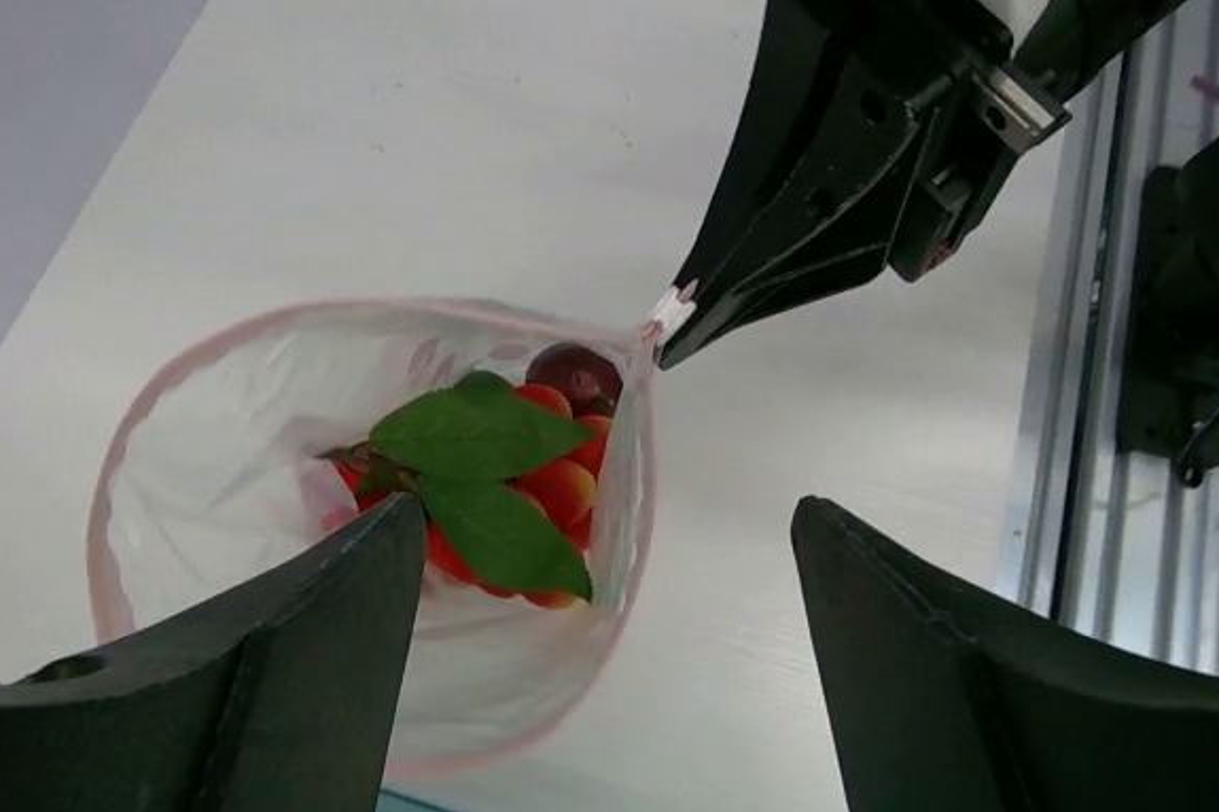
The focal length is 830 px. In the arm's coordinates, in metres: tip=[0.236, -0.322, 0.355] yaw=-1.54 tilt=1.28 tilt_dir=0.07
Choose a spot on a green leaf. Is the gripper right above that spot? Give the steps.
Green leaf: at (511, 545)
Where the gripper would land: (698, 693)
Offset right in the picture ≈ -0.069 m
Offset up in the picture ≈ 0.044 m
Picture right, in the arm's axes = (cos(yaw), sin(yaw)) = (cos(-1.54), sin(-1.54)) = (0.031, -1.000)
Picture up, in the arm's axes = (-sin(yaw), cos(yaw)) = (1.000, 0.031)
Move = offset right × picture right + offset up × picture up = -0.069 × (0.031, -1.000) + 0.044 × (1.000, 0.031) = (0.042, 0.070) m
Goal = tip + move = (0.236, -0.322) + (0.042, 0.070) = (0.278, -0.252) m
Length of the move = √(0.042² + 0.070²) = 0.082 m
Lined up (within 0.02 m)? 0.082 ≥ 0.02, so no
